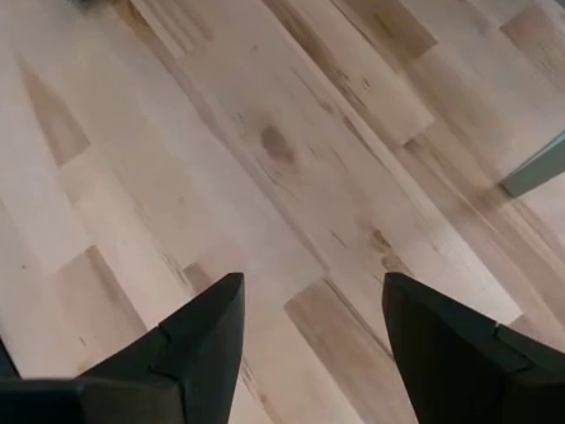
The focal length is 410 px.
range to the surface at (116, 287) ... 11.8 inches
the surface at (530, 194) distance from viewpoint ... 11.6 inches
the surface at (533, 118) camera depth ... 12.1 inches
camera range to the surface at (431, 366) ... 3.1 inches
depth to the surface at (371, 65) ... 12.8 inches
distance from camera to the surface at (100, 245) ... 12.1 inches
